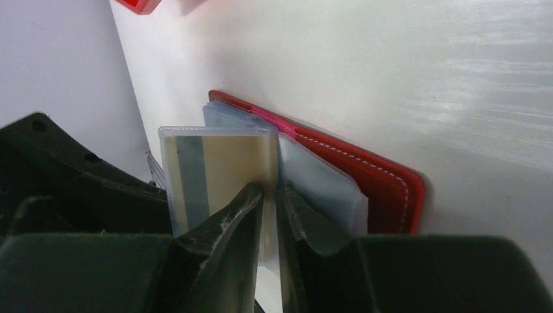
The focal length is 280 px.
Current distance from fingertips to the card holder at <390, 184>? -> Roughly 0.070 metres.
